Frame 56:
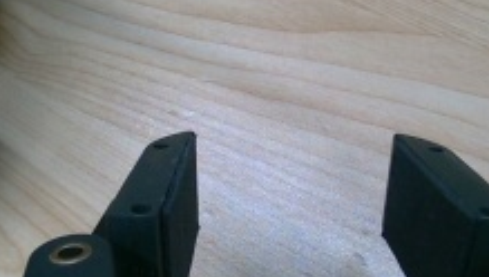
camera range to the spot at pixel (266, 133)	14.5 cm
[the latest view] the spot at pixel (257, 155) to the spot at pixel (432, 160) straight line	6.1 cm
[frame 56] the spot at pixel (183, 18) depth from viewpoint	17.8 cm
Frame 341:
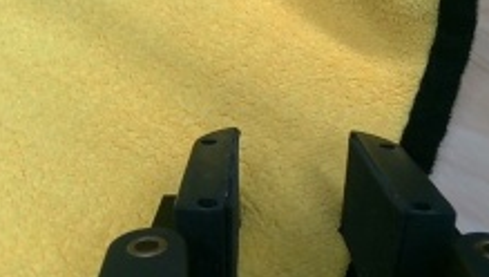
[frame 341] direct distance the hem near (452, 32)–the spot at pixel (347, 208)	7.3 cm
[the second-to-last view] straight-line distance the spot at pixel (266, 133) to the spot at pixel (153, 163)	6.1 cm
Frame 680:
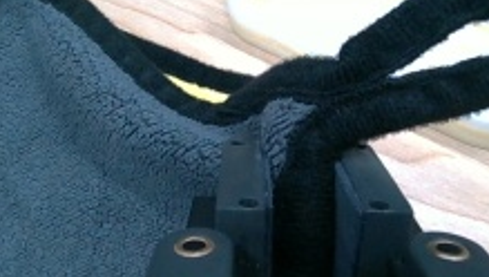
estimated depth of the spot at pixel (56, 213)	13.7 cm
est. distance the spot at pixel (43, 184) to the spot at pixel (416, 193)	12.3 cm
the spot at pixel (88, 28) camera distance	15.2 cm
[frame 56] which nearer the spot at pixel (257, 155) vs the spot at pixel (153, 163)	the spot at pixel (153, 163)
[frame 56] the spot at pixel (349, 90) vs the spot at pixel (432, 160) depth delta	6.4 cm
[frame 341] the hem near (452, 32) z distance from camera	13.7 cm
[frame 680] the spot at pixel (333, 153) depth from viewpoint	8.5 cm
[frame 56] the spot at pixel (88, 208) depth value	13.5 cm
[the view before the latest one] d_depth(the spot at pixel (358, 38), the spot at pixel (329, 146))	2.4 cm
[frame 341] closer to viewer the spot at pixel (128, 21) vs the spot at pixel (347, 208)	the spot at pixel (347, 208)
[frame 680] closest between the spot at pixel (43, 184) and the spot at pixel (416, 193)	the spot at pixel (43, 184)
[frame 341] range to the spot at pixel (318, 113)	12.4 cm
